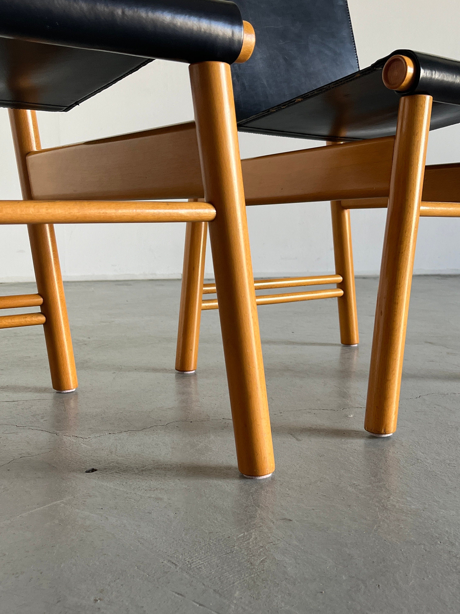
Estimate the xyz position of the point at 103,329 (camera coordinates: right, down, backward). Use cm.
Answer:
(-36, 7, -159)

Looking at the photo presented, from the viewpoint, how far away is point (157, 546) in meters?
0.47

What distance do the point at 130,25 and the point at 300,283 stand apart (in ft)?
2.72

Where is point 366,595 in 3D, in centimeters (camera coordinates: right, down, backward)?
(10, 21, -41)

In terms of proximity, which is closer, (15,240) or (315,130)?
(315,130)

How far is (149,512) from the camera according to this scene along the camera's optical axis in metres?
0.53

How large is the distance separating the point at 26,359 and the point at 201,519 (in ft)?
2.72

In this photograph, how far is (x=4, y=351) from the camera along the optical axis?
130 centimetres

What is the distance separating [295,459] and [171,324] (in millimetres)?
1062

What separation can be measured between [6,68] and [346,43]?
890 mm

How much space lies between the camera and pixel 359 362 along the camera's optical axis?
118 centimetres

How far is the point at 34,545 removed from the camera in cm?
47

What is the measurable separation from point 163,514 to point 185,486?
0.07 metres

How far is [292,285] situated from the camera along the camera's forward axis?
4.18 feet

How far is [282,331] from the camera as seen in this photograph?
1.54m

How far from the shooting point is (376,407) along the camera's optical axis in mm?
741

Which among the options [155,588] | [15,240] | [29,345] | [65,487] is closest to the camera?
[155,588]

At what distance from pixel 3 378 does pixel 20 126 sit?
1.52ft

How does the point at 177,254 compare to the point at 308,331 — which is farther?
the point at 177,254

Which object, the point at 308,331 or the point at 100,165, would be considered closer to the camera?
the point at 100,165

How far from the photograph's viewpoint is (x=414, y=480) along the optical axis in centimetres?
61

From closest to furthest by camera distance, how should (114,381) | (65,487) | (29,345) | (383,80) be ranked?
1. (65,487)
2. (383,80)
3. (114,381)
4. (29,345)

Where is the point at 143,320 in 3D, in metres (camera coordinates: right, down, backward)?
(-0.28, 0.04, -1.76)
